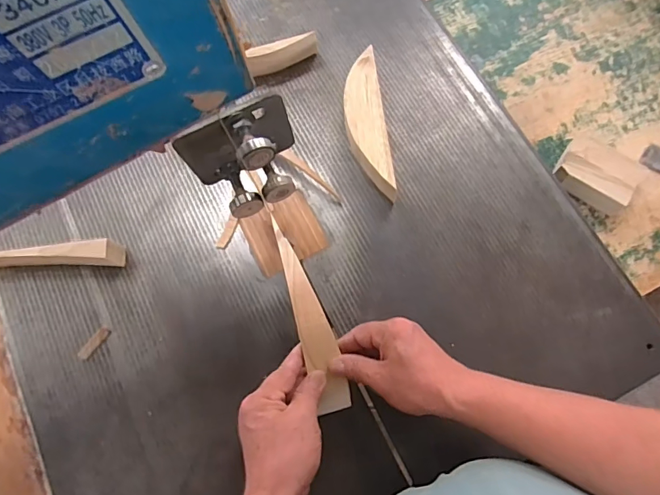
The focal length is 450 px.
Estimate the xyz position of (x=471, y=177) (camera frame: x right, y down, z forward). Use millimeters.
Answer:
(180, -89, 561)

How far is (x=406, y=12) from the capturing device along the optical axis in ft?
2.106

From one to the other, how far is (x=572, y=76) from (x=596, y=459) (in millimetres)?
633

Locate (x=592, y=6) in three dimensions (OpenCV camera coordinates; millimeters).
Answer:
(469, -429, 771)

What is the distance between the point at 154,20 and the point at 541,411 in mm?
365

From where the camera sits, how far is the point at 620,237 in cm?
64.5

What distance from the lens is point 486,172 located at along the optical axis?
0.562 meters

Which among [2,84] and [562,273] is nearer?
[2,84]

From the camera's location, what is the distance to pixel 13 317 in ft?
1.783

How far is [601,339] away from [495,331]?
0.388 feet

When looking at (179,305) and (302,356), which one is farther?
(179,305)

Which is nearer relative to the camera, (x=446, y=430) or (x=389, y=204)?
(x=446, y=430)

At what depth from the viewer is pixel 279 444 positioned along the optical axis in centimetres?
38.4

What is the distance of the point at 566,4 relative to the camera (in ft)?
2.537

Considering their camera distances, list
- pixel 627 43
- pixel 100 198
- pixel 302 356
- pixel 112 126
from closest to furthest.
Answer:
1. pixel 112 126
2. pixel 302 356
3. pixel 100 198
4. pixel 627 43

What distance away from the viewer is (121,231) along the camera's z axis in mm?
568

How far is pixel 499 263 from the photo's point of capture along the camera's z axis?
0.528 m

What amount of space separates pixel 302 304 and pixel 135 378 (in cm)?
20.9

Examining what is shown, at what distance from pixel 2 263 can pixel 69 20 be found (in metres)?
0.518

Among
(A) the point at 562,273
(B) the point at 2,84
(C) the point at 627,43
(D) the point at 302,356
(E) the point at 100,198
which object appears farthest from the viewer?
(C) the point at 627,43

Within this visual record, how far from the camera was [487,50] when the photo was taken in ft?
2.476

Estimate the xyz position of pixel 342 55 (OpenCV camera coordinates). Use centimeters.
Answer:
(1.9, -26.6, 62.3)

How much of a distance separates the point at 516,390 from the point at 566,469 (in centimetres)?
6.4
